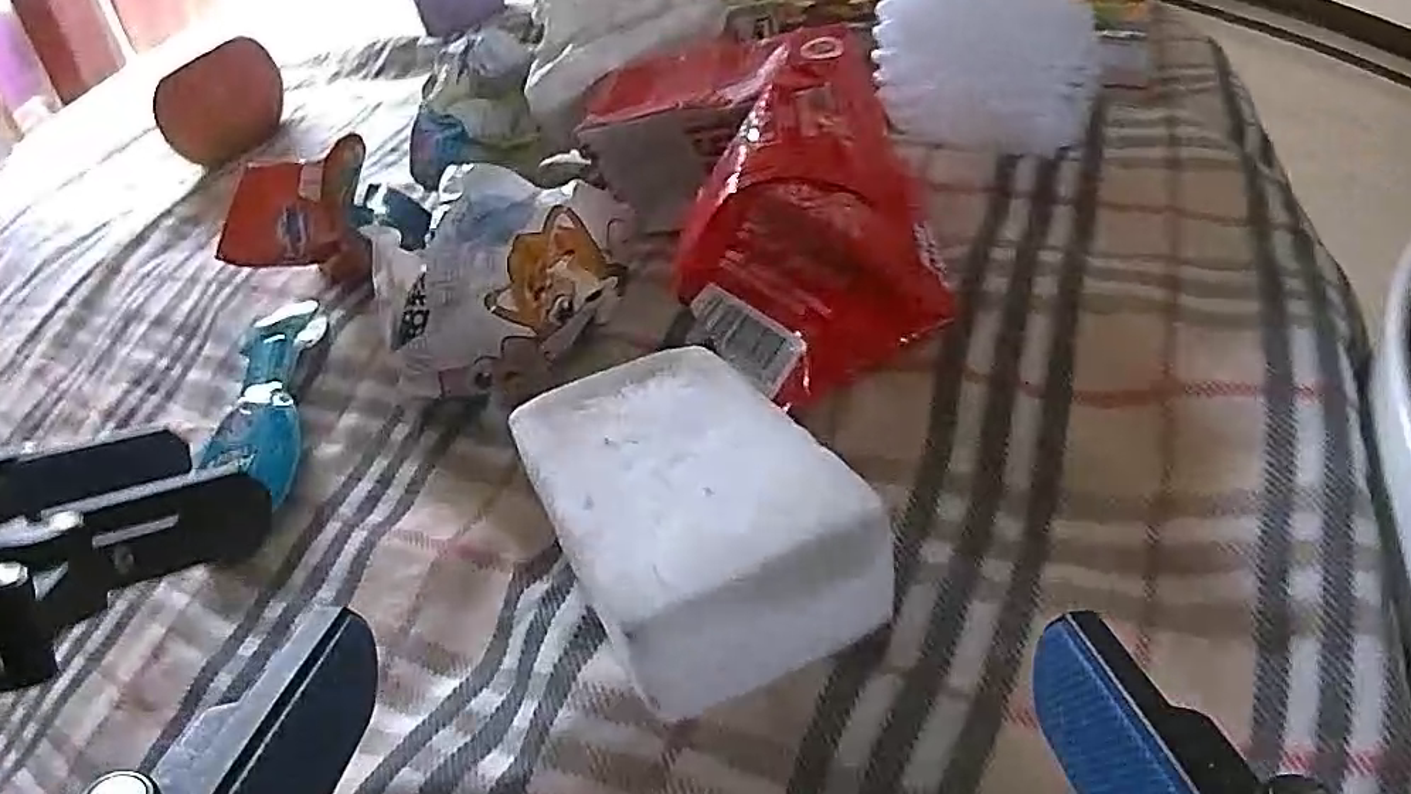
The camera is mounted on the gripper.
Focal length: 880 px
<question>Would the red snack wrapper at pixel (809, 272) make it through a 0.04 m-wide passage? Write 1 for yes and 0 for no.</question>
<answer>0</answer>
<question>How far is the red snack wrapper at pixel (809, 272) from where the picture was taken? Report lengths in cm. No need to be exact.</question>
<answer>19</answer>
